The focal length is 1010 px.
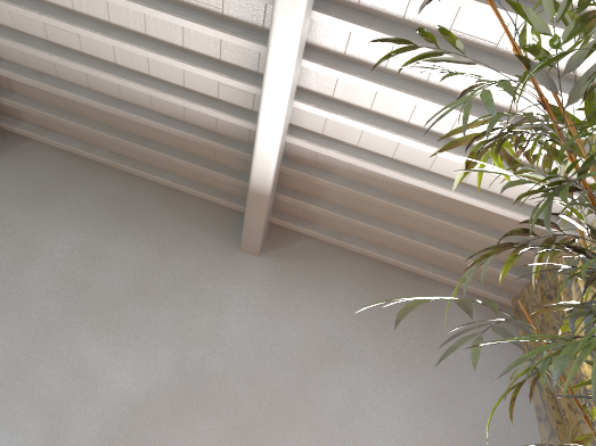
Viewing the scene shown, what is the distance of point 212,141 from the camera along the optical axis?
5982mm

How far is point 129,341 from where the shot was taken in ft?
21.8

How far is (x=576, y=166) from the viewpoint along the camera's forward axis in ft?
7.57

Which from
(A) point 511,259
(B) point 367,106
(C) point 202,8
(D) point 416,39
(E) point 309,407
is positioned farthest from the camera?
(E) point 309,407

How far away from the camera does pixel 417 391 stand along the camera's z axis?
22.1 ft

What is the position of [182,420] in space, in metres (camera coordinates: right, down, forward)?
(-0.74, 1.26, 6.52)

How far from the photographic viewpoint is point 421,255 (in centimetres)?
669

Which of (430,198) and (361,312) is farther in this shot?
(361,312)

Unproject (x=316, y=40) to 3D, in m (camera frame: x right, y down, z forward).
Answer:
(0.09, -0.86, 4.72)

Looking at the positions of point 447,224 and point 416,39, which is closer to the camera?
point 416,39

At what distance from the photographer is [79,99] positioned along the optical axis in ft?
19.8

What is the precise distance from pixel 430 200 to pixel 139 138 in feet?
6.22

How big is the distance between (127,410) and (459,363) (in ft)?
7.25

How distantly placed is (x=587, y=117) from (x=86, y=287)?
15.9ft

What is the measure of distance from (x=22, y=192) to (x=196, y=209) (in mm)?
1219

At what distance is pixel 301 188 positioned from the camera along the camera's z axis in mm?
6340

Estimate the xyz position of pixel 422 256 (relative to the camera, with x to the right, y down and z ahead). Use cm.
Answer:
(81, 22, 671)

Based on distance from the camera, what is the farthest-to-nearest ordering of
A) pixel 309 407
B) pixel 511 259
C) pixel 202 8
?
pixel 309 407, pixel 202 8, pixel 511 259

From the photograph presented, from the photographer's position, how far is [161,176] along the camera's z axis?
22.3ft

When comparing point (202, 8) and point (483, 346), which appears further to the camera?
point (483, 346)

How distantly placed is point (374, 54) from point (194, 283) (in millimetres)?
2695

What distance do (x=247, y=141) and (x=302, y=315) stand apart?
144 centimetres

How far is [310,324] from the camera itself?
6.82m
